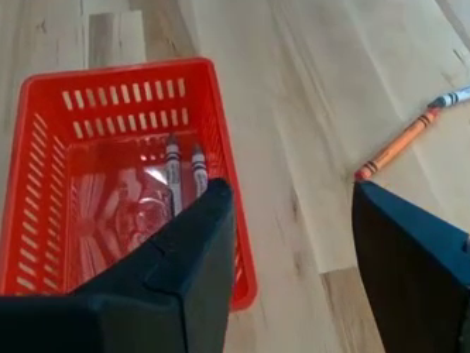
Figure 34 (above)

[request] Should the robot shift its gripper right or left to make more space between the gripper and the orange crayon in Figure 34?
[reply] left
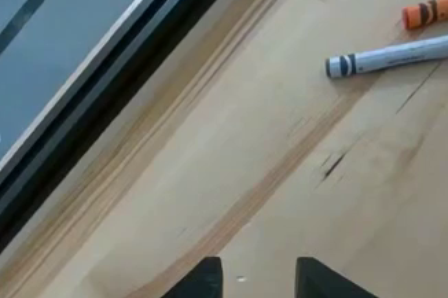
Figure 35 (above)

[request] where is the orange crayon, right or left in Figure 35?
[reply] right
